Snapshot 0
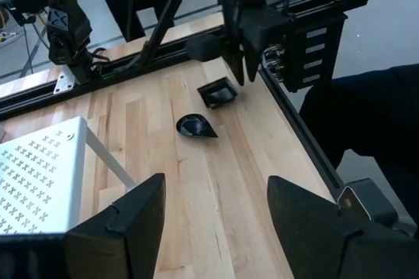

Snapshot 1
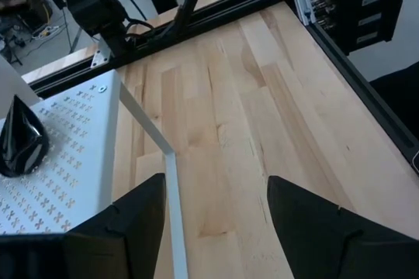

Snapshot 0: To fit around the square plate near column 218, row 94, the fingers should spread 2.4 inches.
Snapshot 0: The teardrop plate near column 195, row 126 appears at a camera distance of 16.5 inches.
